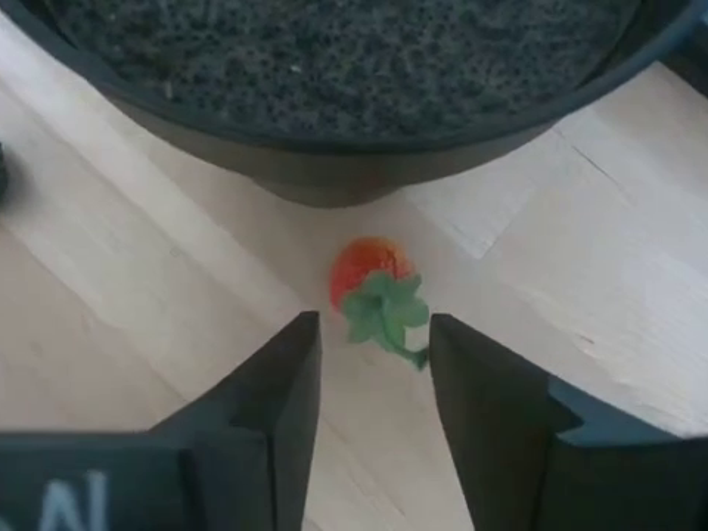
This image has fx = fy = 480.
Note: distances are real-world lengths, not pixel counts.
- Give me the direct distance from point (545, 167) to point (68, 74). A rough figure will do. Use a full sentence.
- Going straight from point (545, 167) to point (68, 74) covers 165 mm.
- Find the distance between point (545, 167) and the camera. A rough figure will do. Use a full sentence.
- Point (545, 167) lies at roughly 164 mm from the camera.
- Check whether point (472, 98) lies at a greater depth than point (682, 368).
- No.
- In the actual world, point (539, 341) is how far from point (571, 170)? A rough figure will do. Use a full sentence.
- The vector from point (539, 341) to point (571, 170) has a length of 59 mm.
- does point (571, 170) sit further than 70 mm away from the lens
- Yes.
